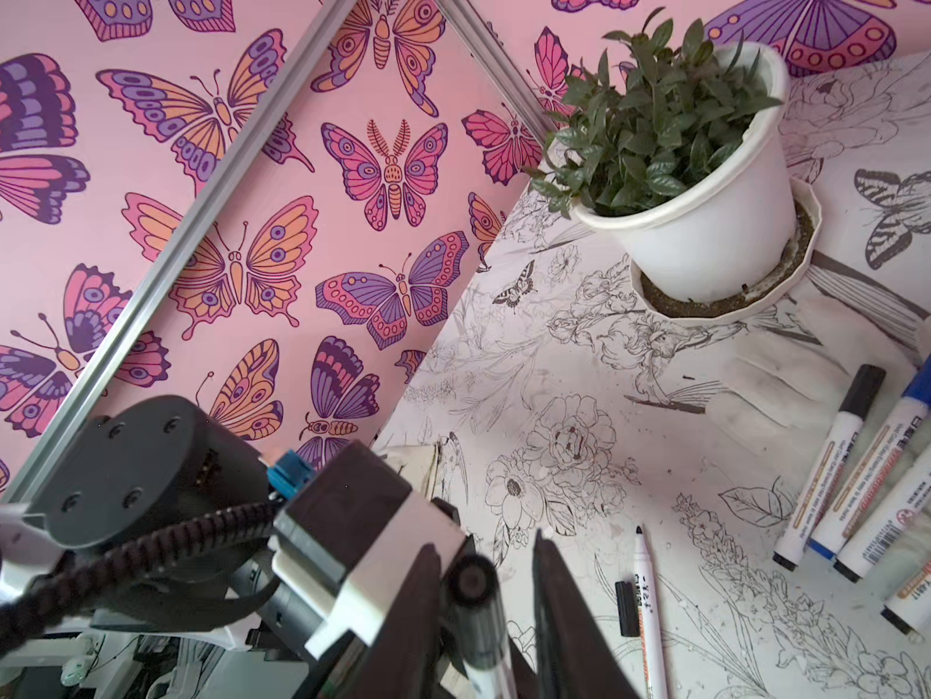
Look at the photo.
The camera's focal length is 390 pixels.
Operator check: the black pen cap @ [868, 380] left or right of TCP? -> Right, judging by the image.
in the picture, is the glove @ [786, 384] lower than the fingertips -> No.
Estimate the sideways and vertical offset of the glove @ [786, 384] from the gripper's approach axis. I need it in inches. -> Move the gripper 9.0 in right and 2.9 in down.
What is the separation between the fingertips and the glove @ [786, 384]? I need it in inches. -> Something like 12.2 in.
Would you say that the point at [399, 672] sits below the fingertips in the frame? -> Yes.
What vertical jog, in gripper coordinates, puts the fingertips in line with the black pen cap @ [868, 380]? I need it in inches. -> Shift 1.9 in down.
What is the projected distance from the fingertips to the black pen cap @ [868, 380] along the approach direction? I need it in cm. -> Close to 16.1 cm.
